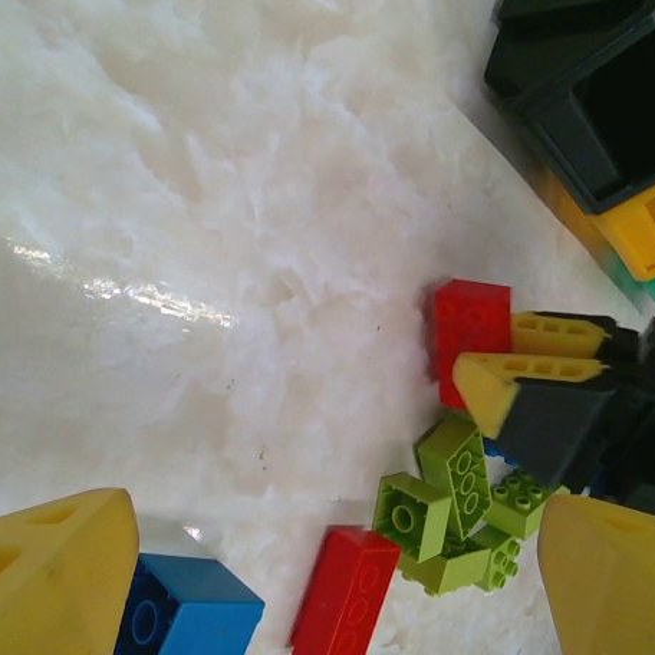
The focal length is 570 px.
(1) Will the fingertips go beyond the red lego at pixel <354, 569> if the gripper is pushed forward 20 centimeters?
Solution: yes
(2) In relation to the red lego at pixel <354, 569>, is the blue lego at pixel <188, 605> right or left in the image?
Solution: left
